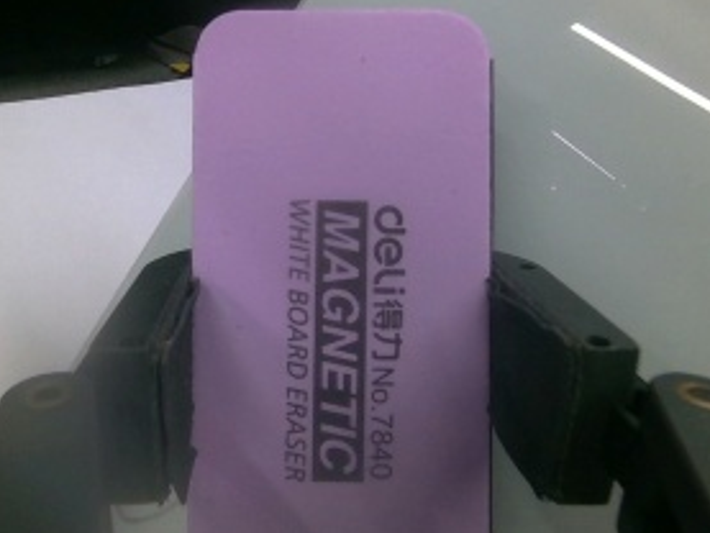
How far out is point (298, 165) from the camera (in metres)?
0.08

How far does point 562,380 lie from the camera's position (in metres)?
0.07

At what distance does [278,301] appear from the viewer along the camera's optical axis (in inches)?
3.10

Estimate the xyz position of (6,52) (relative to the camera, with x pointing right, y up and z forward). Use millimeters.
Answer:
(-802, 494, 1182)

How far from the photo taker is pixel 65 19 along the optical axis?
1.22 metres

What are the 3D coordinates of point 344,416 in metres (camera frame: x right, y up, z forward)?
(-0.002, -0.021, 0.079)

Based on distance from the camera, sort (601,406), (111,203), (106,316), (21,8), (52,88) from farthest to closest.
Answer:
(52,88) > (21,8) > (111,203) > (106,316) > (601,406)

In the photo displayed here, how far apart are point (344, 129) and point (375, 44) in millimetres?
14

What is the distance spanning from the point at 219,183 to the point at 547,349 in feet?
0.16

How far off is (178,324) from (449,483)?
0.04m

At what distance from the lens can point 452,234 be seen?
0.269ft

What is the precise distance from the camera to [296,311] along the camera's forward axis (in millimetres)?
79

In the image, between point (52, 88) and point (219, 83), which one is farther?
point (52, 88)

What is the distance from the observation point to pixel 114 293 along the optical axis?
0.33m

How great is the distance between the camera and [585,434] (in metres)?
0.07

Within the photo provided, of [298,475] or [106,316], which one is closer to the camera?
[298,475]
